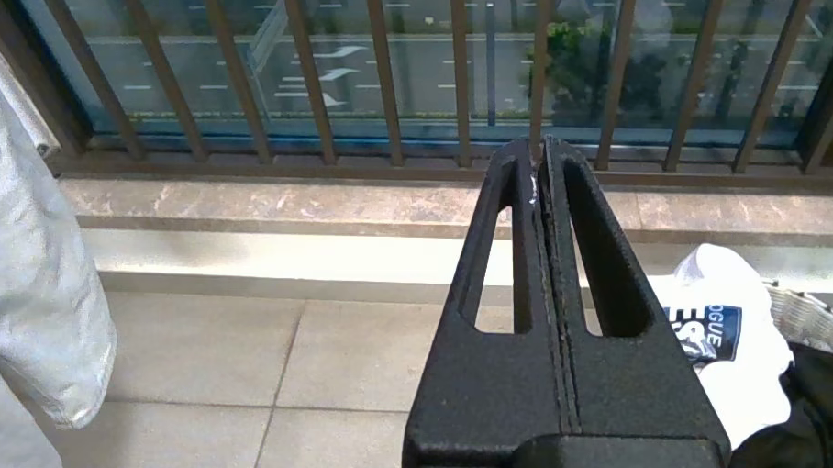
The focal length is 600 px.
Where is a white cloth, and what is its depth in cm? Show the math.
Position in the image: (716, 301)
Endpoints: (691, 253), (776, 423)
Apparent size = √((776 − 691)² + (423 − 253)²) = 190 px
Actual size ≈ 25.4 cm
Distance from the camera = focal length × actual size / apparent size = 600 × 25.4 / 190 = 80.2 cm
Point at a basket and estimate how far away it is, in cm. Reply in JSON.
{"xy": [809, 324], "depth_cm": 91.4}
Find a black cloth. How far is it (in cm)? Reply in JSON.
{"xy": [814, 451], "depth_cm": 76.9}
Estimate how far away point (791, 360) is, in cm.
83.0
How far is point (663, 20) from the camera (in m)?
0.928
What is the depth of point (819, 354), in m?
0.855
